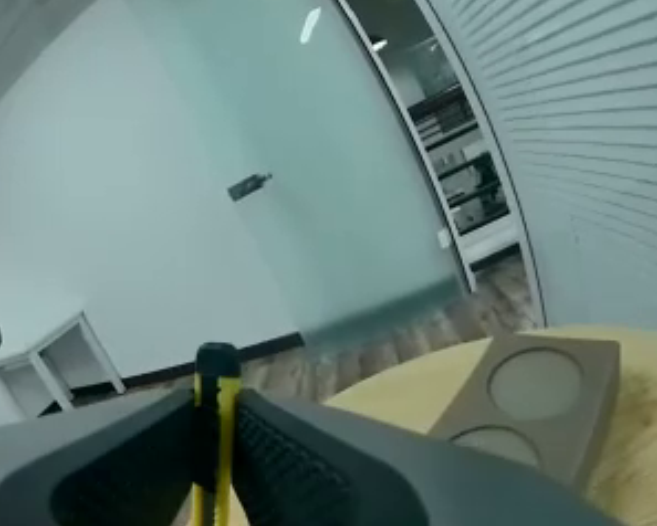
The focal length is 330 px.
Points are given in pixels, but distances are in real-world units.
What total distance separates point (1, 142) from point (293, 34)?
7.255ft

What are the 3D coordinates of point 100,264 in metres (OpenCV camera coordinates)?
(-1.461, 0.035, 1.831)

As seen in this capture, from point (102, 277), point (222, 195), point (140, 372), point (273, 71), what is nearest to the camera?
point (273, 71)

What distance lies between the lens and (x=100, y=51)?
1.380m

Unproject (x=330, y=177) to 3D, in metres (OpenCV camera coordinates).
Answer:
(0.021, -0.408, 1.614)

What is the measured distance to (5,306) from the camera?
1.916 m

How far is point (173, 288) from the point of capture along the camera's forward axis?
6.123 ft

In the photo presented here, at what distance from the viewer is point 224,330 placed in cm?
195.0

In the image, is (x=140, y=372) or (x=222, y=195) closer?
(x=222, y=195)

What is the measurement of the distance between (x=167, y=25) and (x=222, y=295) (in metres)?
1.549

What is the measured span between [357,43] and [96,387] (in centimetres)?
298.1

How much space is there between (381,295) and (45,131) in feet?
7.617

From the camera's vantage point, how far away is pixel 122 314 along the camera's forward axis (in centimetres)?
195.5

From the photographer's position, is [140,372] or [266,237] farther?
[140,372]

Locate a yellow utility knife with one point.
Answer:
(209,500)

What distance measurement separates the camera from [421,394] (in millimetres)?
413

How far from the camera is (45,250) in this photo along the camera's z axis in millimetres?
1808

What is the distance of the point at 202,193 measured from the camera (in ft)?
5.462
